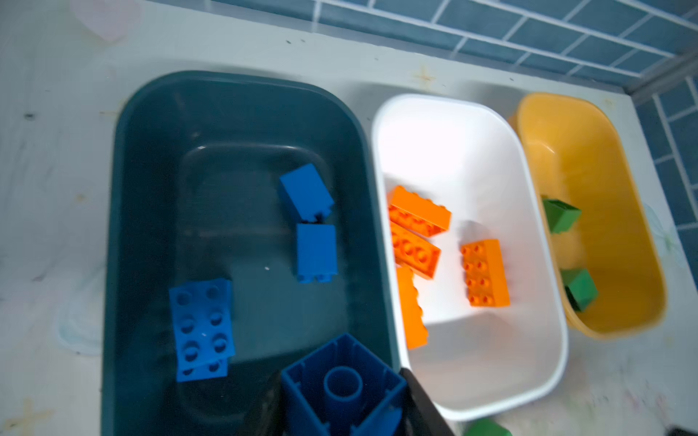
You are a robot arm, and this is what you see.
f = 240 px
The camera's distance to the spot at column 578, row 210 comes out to 29.8 centimetres.
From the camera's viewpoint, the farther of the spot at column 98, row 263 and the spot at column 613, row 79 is the spot at column 613, row 79.
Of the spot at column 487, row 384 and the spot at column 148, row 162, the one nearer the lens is the spot at column 148, row 162.
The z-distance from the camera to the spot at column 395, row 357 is 16.5 centimetres.
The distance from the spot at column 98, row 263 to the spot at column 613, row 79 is 80.7 centimetres.
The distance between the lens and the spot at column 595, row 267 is 29.9 centimetres.
